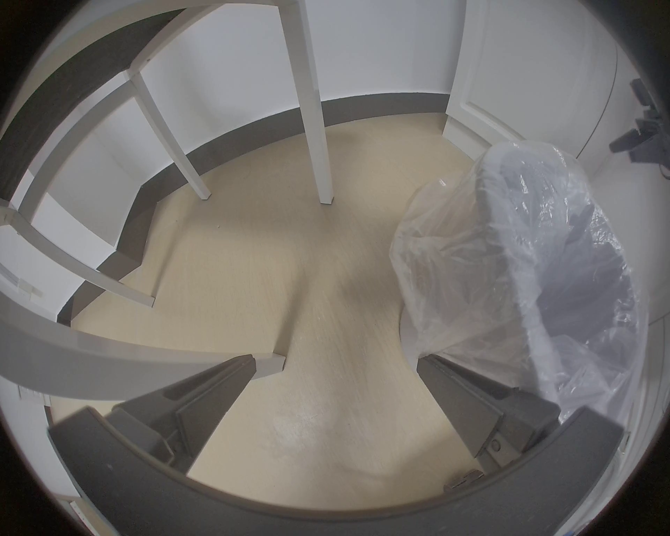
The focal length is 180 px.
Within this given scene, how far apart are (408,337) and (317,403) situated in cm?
17.0

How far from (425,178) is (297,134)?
17.97 inches

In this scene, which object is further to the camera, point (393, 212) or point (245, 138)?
point (245, 138)

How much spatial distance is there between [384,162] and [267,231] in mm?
356

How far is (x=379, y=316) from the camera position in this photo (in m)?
0.276

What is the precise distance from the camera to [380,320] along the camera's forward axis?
0.273 m

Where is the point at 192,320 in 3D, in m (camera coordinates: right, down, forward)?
(-0.283, 0.103, 0.295)

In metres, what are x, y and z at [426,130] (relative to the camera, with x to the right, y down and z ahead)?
(0.338, -0.506, 0.514)

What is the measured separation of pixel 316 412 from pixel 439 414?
18.8 centimetres

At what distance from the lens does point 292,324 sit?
281 mm

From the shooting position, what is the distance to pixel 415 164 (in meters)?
0.426

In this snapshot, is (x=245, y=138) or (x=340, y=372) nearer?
(x=340, y=372)

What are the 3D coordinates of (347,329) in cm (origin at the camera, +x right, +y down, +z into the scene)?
(2.0, 9.5, 27.2)

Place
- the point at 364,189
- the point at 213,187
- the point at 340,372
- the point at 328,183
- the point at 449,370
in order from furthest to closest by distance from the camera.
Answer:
the point at 213,187
the point at 364,189
the point at 328,183
the point at 340,372
the point at 449,370

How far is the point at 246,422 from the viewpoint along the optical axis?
0.713 feet

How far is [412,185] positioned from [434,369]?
1.415 feet

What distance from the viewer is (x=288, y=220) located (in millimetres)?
373

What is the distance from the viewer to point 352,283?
302mm

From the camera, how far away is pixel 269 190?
16.54 inches

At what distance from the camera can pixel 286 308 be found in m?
0.293

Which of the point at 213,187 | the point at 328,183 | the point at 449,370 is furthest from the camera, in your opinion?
the point at 213,187

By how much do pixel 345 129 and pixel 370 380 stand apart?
2.326ft

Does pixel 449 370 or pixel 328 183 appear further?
pixel 328 183
